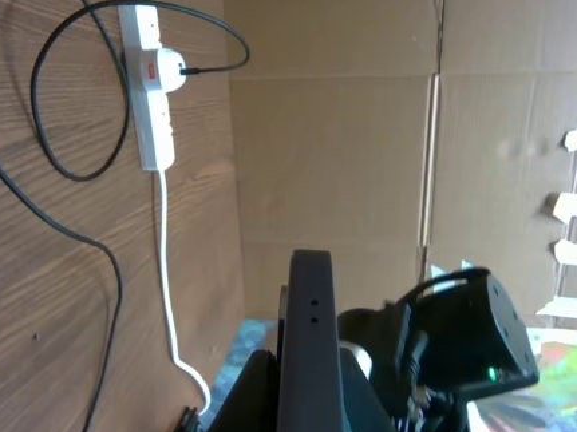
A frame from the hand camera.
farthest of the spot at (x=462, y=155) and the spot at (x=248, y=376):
the spot at (x=462, y=155)
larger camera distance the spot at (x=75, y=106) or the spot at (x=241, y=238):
the spot at (x=241, y=238)
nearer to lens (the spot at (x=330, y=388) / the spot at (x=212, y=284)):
the spot at (x=330, y=388)
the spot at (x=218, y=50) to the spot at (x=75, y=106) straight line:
19.8 inches
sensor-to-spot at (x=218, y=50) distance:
34.6 inches
